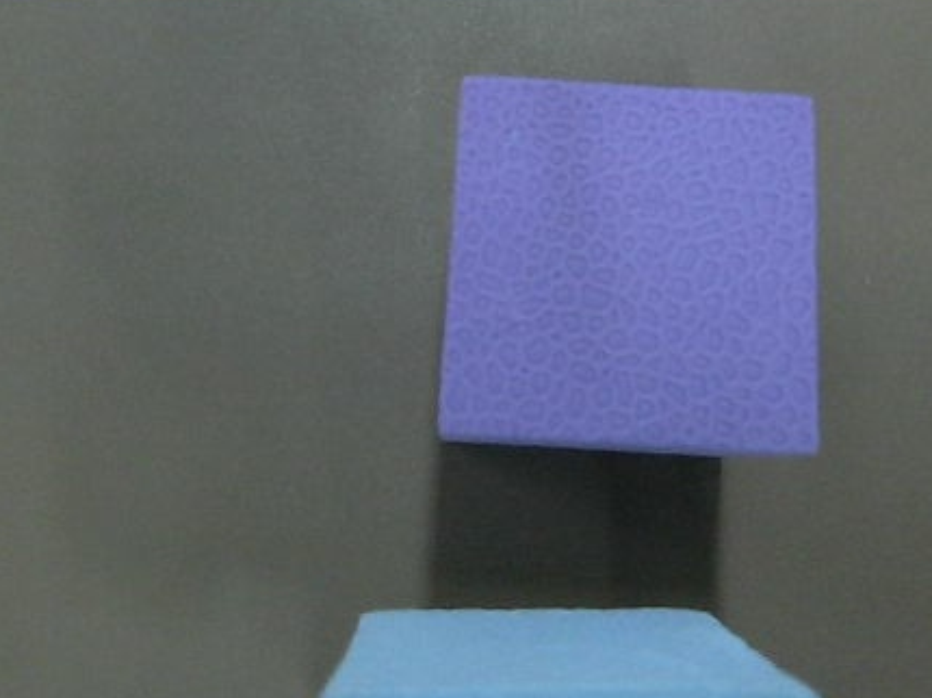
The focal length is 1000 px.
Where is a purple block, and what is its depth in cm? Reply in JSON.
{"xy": [633, 250], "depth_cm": 16.8}
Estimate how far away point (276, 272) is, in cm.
22.6
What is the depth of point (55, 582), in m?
0.212
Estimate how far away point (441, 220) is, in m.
0.229
